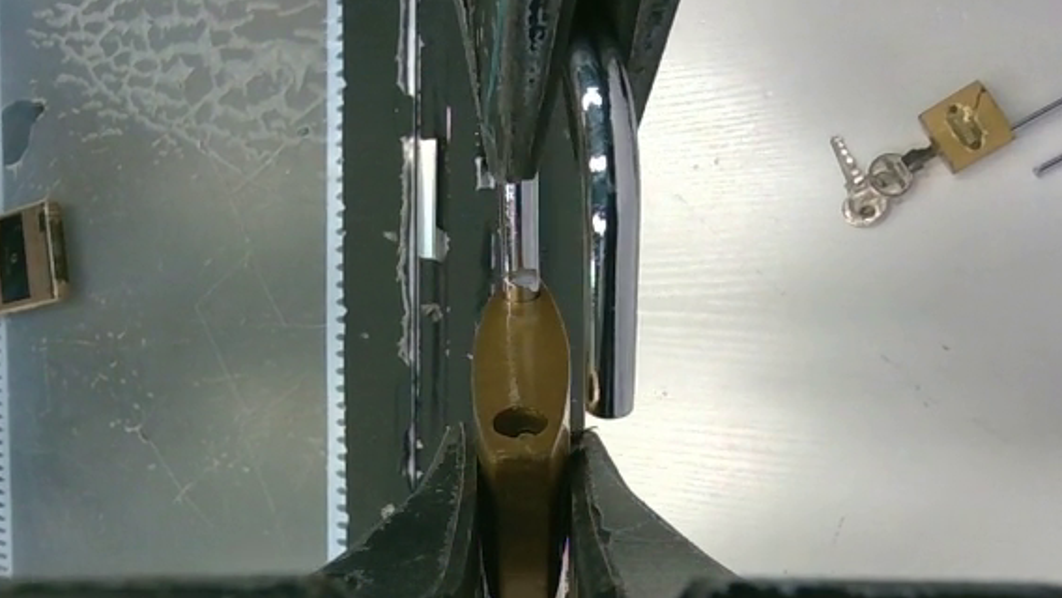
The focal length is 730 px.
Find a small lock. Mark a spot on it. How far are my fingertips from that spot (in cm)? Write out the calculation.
Where the fingertips would meet: at (531, 443), depth ≈ 14.9 cm
Small lock: at (965, 126), depth ≈ 30.6 cm
Forward = object depth - fingertip depth = 30.6 - 14.9 = 15.7 cm
Right of the fingertips ≈ 18.2 cm
Down from the fingertips ≈ -11.6 cm
Distance = √(forward² + right² + down²) = √(15.7² + 18.2² + (-11.6)²) = 26.7 cm
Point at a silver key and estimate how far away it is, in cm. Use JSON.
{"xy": [866, 204], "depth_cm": 33.4}
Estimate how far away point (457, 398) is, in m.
0.43
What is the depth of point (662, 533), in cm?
9.2
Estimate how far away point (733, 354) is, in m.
0.36
